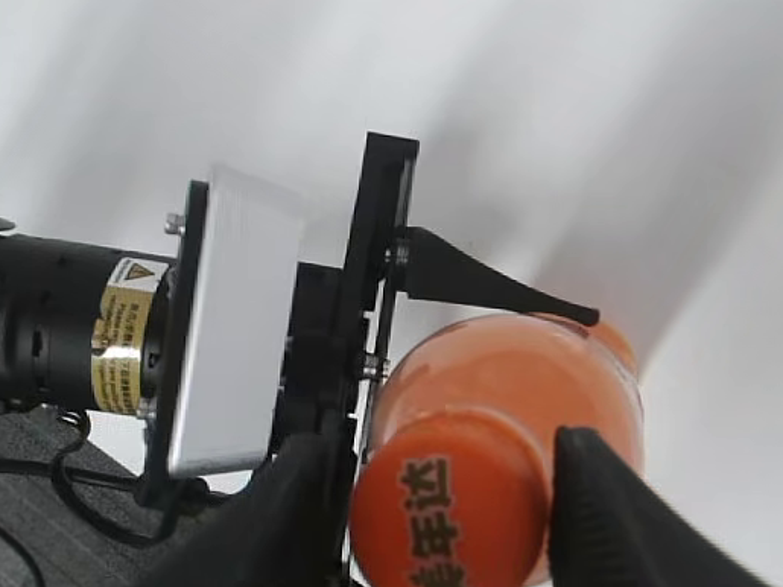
lateral gap from the jaws to the label @ (136, 277) - 9.5 centimeters to the left
the orange cap horizontal offset from tool tip - 0.1 centimeters to the right
fingertip advance needed to reach the label @ (136, 277) - 12.8 centimeters
